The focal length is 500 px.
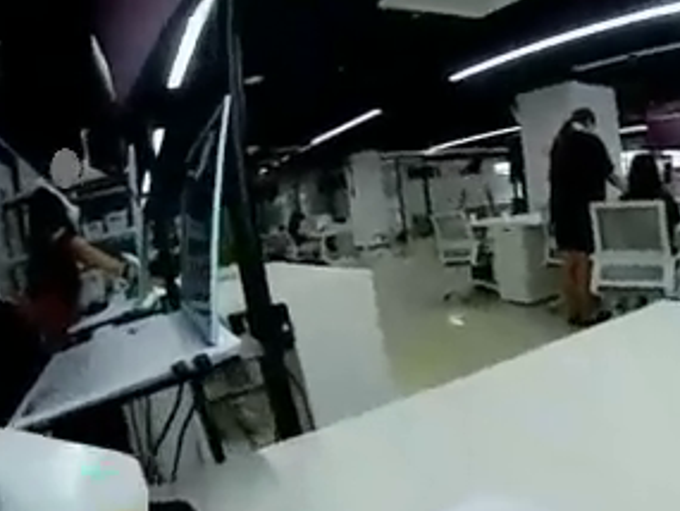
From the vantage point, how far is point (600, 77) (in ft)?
16.59

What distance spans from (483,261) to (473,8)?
2.41m

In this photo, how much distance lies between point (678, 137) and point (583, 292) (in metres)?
1.33

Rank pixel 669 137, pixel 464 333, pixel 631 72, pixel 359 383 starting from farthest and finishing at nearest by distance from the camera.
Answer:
pixel 631 72
pixel 464 333
pixel 669 137
pixel 359 383

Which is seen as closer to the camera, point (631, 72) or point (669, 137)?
point (669, 137)

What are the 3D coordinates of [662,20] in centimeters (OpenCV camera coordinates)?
(288.1, -246.3, 379.8)

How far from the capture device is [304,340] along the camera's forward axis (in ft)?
6.87

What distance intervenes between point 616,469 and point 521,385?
0.25 meters

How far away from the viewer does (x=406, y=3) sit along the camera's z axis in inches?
125.10

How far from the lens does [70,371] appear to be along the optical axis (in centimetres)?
57.2

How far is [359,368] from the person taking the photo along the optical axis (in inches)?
84.33

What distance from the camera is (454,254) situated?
16.383ft

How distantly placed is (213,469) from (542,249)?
3.98 m

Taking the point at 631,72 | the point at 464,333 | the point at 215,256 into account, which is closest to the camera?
the point at 215,256

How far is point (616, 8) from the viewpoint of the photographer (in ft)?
11.48

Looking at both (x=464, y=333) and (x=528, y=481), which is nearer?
(x=528, y=481)

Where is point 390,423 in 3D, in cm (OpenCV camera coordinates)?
(5.7, 20.7, 59.6)

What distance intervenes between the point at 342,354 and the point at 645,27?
4.46 meters

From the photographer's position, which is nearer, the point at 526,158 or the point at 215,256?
the point at 215,256

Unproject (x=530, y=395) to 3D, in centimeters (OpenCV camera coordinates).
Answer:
(24.1, 17.9, 59.2)

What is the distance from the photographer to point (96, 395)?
0.45 meters

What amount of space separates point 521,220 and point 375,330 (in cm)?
248.6

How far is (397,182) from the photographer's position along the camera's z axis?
18.661ft
